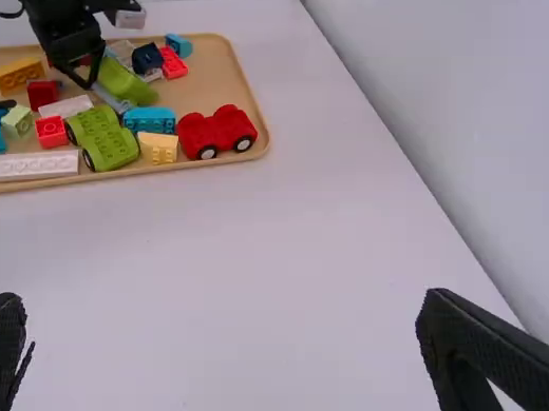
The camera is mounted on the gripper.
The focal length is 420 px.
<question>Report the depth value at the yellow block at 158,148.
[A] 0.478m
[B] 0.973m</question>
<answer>[A]</answer>
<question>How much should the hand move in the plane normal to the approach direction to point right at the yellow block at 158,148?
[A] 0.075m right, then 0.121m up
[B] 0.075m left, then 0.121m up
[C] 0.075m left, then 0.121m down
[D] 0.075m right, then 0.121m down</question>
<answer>[C]</answer>
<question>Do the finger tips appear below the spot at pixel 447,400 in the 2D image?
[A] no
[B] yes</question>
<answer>[A]</answer>
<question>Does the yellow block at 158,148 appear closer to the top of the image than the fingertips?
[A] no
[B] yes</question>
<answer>[B]</answer>
